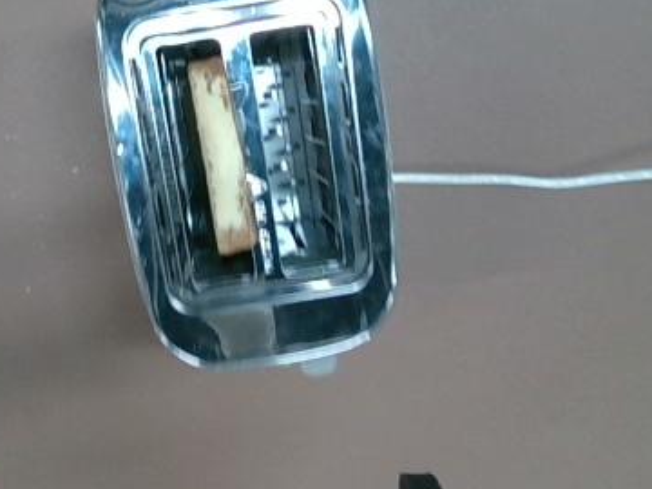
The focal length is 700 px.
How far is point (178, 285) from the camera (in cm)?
40.8
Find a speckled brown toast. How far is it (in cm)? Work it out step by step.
Location: (220, 163)
Edges: (207, 58), (240, 252)
Size in the image = √((240 − 207)² + (252 − 58)²) = 197 px
Physical size ≈ 10.8 cm
Depth = focal length × physical size ÷ size in the image = 700 × 10.8 ÷ 197 = 38.4 cm
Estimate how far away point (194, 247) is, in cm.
41.1
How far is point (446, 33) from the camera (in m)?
0.553
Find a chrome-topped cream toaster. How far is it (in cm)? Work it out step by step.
Location: (254, 325)
Edges: (117, 172), (385, 129)
Size in the image = √((385 − 117)² + (172 − 129)²) = 271 px
Physical size ≈ 15.2 cm
Depth = focal length × physical size ÷ size in the image = 700 × 15.2 ÷ 271 = 39.3 cm
